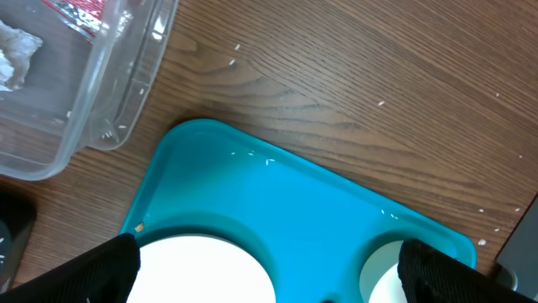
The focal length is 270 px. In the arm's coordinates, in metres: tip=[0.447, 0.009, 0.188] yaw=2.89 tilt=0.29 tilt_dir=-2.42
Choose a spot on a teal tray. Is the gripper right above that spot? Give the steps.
Teal tray: pixel (230, 188)
Spot straight below the gripper: (238, 146)
Offset right in the picture ~ -0.009 m
Offset up in the picture ~ -0.046 m
Picture right, in the arm's axes = (cos(yaw), sin(yaw)) = (cos(2.89), sin(2.89)) = (-0.969, 0.249)
Picture up, in the arm's axes = (-sin(yaw), cos(yaw)) = (-0.249, -0.969)
Move = offset right * picture right + offset up * picture up = -0.009 * (-0.969, 0.249) + (-0.046) * (-0.249, -0.969) = (0.020, 0.042) m
Goal = tip + move = (0.447, 0.009) + (0.020, 0.042) = (0.467, 0.051) m
Distance to move = sqrt(0.020**2 + 0.042**2) = 0.047 m
Lined up (within 0.02 m)? 0.047 >= 0.02, so no
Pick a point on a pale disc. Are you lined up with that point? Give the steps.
Pale disc: pixel (198, 269)
Spot straight below the gripper: (238, 146)
Offset right in the picture ~ -0.045 m
Offset up in the picture ~ -0.133 m
Picture right, in the arm's axes = (cos(yaw), sin(yaw)) = (cos(2.89), sin(2.89)) = (-0.969, 0.249)
Picture up, in the arm's axes = (-sin(yaw), cos(yaw)) = (-0.249, -0.969)
Move = offset right * picture right + offset up * picture up = -0.045 * (-0.969, 0.249) + (-0.133) * (-0.249, -0.969) = (0.077, 0.118) m
Goal = tip + move = (0.447, 0.009) + (0.077, 0.118) = (0.524, 0.127) m
Distance to move = sqrt(0.077**2 + 0.118**2) = 0.141 m
Lined up (within 0.02 m)? 0.141 >= 0.02, so no
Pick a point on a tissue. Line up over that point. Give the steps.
Tissue: pixel (19, 43)
Spot straight below the gripper: (238, 146)
Offset right in the picture ~ -0.178 m
Offset up in the picture ~ 0.091 m
Picture right, in the arm's axes = (cos(yaw), sin(yaw)) = (cos(2.89), sin(2.89)) = (-0.969, 0.249)
Picture up, in the arm's axes = (-sin(yaw), cos(yaw)) = (-0.249, -0.969)
Move = offset right * picture right + offset up * picture up = -0.178 * (-0.969, 0.249) + 0.091 * (-0.249, -0.969) = (0.150, -0.133) m
Goal = tip + move = (0.447, 0.009) + (0.150, -0.133) = (0.597, -0.124) m
Distance to move = sqrt(0.150**2 + (-0.133)**2) = 0.200 m
Lined up before the move (within 0.02 m)? 0.200 >= 0.02, so no
